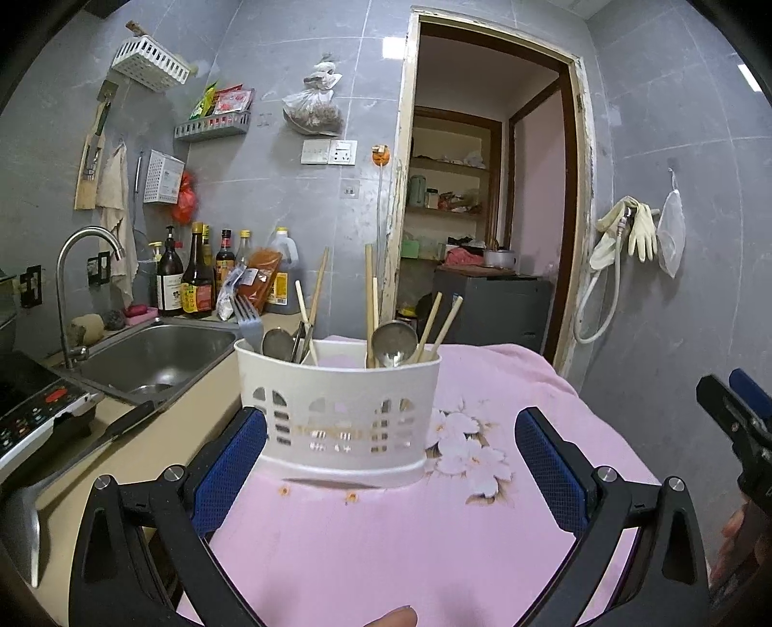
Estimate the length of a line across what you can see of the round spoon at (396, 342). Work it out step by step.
Physical size ≈ 4.3 cm
Opposite edges: (372, 350), (417, 336)
Size in pixels = sqrt((417 - 372)^2 + (350 - 336)^2) = 47 px
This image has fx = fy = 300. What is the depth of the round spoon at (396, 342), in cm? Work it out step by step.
Depth = focal length * physical size / size in pixels = 300 * 4.3 / 47 = 27.4 cm
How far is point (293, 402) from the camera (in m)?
0.228
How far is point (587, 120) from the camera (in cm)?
75.5
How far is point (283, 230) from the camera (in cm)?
79.9
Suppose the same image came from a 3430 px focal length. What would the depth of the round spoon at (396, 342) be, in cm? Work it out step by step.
Depth = focal length * physical size / size in pixels = 3430 * 4.3 / 47 = 313.8 cm
